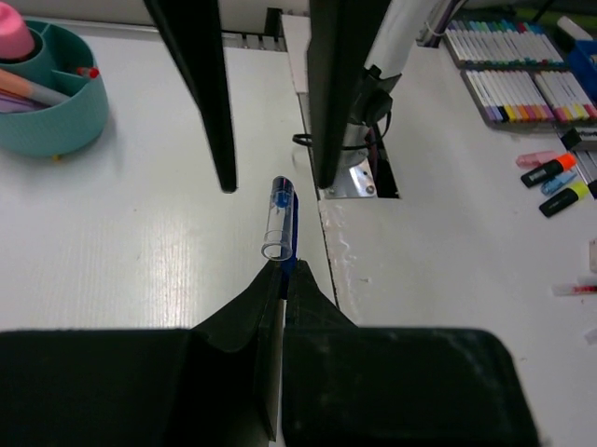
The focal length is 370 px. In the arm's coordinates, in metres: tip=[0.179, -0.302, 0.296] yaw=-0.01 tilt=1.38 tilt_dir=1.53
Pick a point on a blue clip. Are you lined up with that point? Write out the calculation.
Blue clip: pixel (296, 223)
Spot straight below the gripper: (285, 269)
Gap right in the picture ≈ 0.003 m
Gap up in the picture ≈ 0.013 m
Picture right, in the arm's axes = (cos(yaw), sin(yaw)) = (cos(-0.01), sin(-0.01)) = (1.000, -0.010)
Picture up, in the arm's axes = (-sin(yaw), cos(yaw)) = (0.010, 1.000)
Move = gap right * picture right + gap up * picture up = 0.003 * (1.000, -0.010) + 0.013 * (0.010, 1.000) = (0.003, 0.013) m
New position = tip + move = (0.179, -0.302) + (0.003, 0.013) = (0.182, -0.289) m
Distance to move = sqrt(0.003^2 + 0.013^2) = 0.013 m
Lined up (within 0.02 m)? 0.013 < 0.02, so yes
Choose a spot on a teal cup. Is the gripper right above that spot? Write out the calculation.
Teal cup: pixel (56, 112)
Spot straight below the gripper: (285, 269)
Gap right in the picture ≈ -0.231 m
Gap up in the picture ≈ 0.243 m
Picture right, in the arm's axes = (cos(yaw), sin(yaw)) = (cos(-0.01), sin(-0.01)) = (1.000, -0.010)
Picture up, in the arm's axes = (-sin(yaw), cos(yaw)) = (0.010, 1.000)
Move = gap right * picture right + gap up * picture up = -0.231 * (1.000, -0.010) + 0.243 * (0.010, 1.000) = (-0.229, 0.245) m
New position = tip + move = (0.179, -0.302) + (-0.229, 0.245) = (-0.050, -0.057) m
Distance to move = sqrt((-0.229)^2 + 0.245^2) = 0.335 m
Lined up (within 0.02 m)? 0.335 >= 0.02, so no
